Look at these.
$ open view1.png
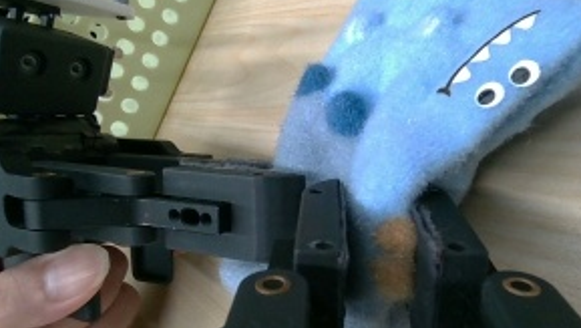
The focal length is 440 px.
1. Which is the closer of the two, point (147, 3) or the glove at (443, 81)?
the glove at (443, 81)
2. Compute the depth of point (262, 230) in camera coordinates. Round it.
roughly 0.11 m
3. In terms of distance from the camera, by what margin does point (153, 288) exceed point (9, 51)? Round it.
roughly 0.07 m
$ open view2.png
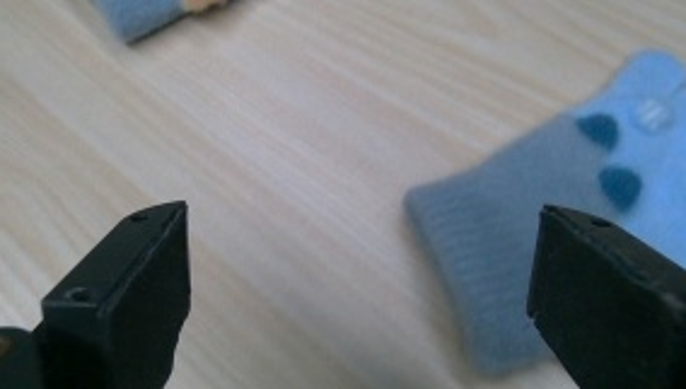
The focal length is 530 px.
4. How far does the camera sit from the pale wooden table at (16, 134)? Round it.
roughly 0.19 m
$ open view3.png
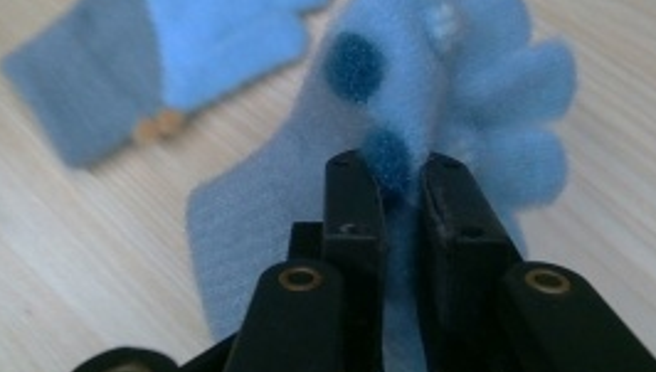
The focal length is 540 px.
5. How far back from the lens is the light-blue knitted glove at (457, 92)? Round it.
roughly 0.11 m
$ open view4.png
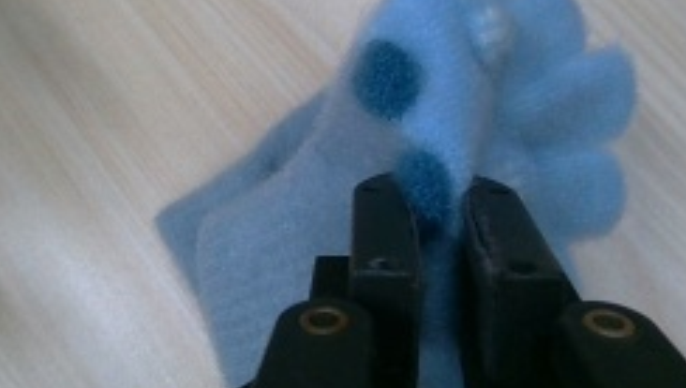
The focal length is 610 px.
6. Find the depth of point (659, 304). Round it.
roughly 0.18 m
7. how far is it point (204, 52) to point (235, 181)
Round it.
roughly 0.05 m
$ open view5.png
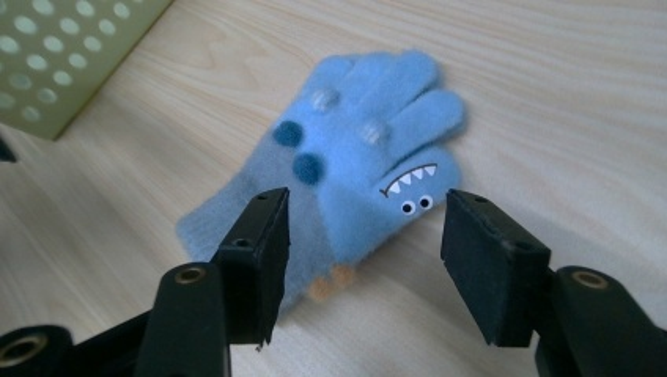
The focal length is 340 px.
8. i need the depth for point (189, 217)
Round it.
roughly 0.15 m
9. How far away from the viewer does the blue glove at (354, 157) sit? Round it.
roughly 0.14 m
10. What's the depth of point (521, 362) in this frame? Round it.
roughly 0.11 m
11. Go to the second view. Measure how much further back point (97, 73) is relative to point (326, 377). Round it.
roughly 0.05 m
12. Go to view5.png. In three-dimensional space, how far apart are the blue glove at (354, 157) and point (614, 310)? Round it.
roughly 0.10 m
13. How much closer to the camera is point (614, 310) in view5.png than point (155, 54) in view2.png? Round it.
0.14 m
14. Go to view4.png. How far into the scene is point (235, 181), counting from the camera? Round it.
roughly 0.19 m
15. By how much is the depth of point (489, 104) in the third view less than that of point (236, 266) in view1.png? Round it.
0.02 m
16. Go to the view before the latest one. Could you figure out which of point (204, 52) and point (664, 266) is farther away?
point (204, 52)
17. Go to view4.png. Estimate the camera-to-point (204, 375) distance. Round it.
roughly 0.19 m
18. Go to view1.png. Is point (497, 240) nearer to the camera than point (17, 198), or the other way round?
point (497, 240)
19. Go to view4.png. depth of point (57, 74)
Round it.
roughly 0.21 m
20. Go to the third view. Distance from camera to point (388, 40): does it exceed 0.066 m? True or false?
true
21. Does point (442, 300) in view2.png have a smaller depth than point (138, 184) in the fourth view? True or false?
true
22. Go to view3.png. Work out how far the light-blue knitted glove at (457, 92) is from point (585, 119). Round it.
roughly 0.13 m
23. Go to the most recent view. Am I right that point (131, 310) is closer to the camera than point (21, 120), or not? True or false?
true
